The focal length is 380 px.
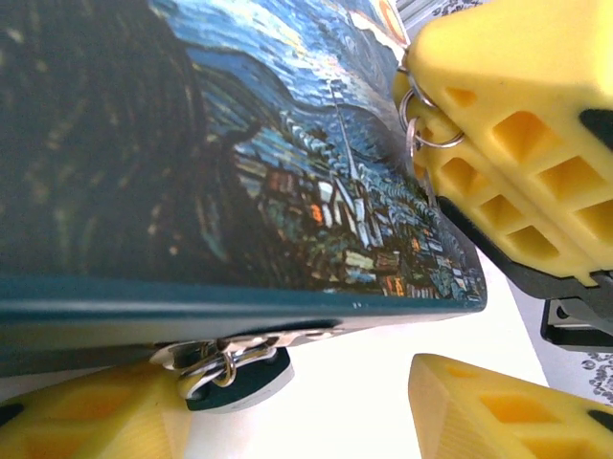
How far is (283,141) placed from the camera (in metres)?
0.058

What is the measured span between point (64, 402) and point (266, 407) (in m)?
0.078

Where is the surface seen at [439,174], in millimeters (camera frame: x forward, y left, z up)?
(93, -34, 14)

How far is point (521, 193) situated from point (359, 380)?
4.91 inches

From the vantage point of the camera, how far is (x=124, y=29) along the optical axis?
4.3 cm

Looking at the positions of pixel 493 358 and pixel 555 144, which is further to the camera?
pixel 493 358

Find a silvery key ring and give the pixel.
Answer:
[411,122]

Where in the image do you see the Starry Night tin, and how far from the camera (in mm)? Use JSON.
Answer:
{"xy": [239, 143], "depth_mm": 50}

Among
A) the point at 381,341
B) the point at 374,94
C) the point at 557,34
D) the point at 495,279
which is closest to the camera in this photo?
the point at 557,34

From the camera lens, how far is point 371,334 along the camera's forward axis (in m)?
0.199

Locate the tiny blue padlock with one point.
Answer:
(239, 382)

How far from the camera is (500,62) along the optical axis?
0.228 feet

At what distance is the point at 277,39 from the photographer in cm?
6.7

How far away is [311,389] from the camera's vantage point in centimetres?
15.1

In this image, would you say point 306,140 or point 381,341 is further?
point 381,341

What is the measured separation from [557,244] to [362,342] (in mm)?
121

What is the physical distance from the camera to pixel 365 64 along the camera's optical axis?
0.325ft

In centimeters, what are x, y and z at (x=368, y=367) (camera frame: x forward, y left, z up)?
(18.6, -3.4, -6.7)

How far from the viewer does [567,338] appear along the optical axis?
0.124 m

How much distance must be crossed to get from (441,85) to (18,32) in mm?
70
